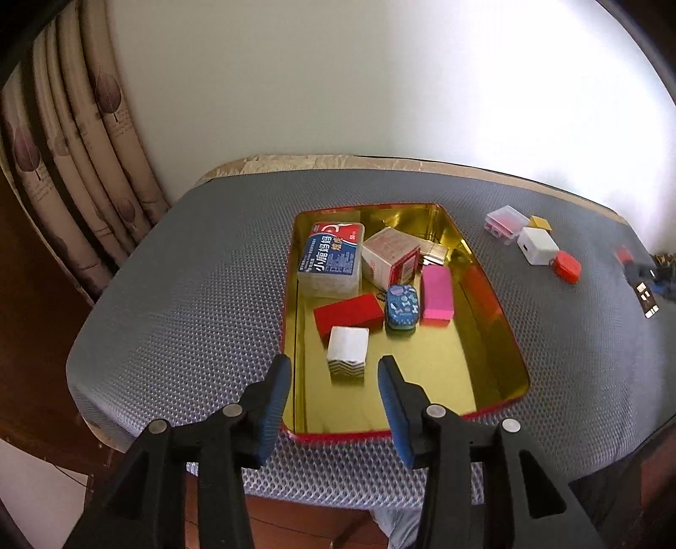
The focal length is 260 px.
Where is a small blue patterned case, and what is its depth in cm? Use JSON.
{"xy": [402, 305], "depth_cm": 21.9}
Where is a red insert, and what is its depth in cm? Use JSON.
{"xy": [362, 311], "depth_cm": 22.6}
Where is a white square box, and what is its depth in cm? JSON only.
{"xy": [536, 243], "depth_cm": 25.7}
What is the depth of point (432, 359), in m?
0.208
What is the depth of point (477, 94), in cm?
34.4
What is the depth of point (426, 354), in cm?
21.1
